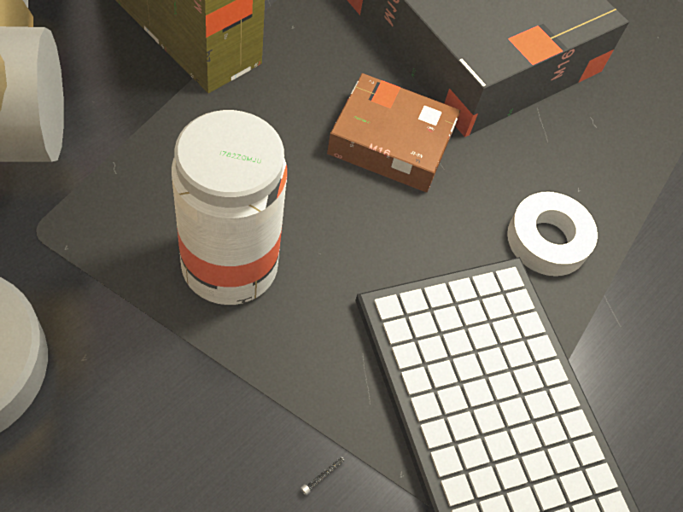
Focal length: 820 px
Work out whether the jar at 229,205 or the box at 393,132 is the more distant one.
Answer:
the box
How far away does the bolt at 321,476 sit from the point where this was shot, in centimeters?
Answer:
about 52.7 cm
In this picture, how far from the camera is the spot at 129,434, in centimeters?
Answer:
about 53.1 cm
